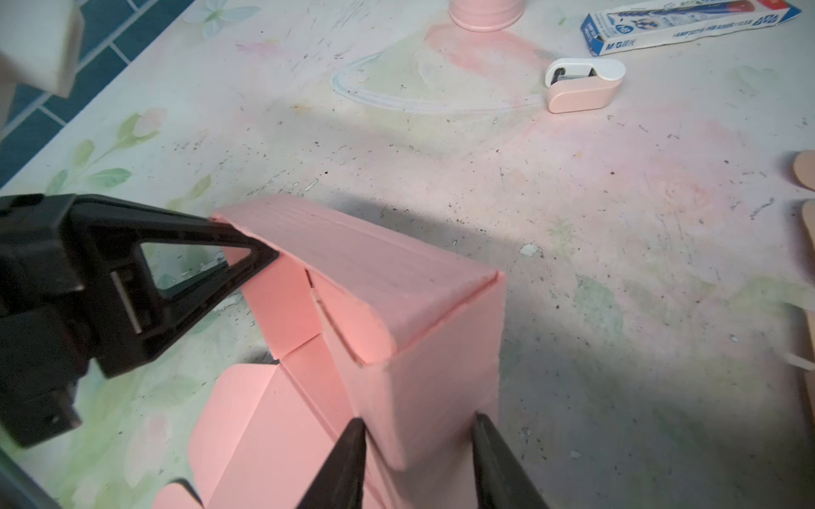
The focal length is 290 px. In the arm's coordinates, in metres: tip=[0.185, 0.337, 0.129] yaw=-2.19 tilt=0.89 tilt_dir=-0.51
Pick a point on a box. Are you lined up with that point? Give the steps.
Box: pixel (649, 23)
Where the gripper would land, going straight down: (411, 431)
Offset right in the picture: about 0.237 m
Offset up in the picture: about 0.347 m
Picture right, in the arm's axes = (cos(yaw), sin(yaw)) = (cos(-2.19), sin(-2.19)) = (-0.580, -0.814)
Picture up, in the arm's axes = (-sin(yaw), cos(yaw)) = (0.814, -0.580)
Move = offset right * picture right + offset up * picture up = 0.237 * (-0.580, -0.814) + 0.347 * (0.814, -0.580) = (0.145, -0.394) m
Goal = tip + move = (0.185, 0.337) + (0.145, -0.394) = (0.330, -0.057) m
Length of the move = sqrt(0.145^2 + (-0.394)^2) = 0.420 m
Lined up (within 0.02 m)? 0.420 >= 0.02, so no
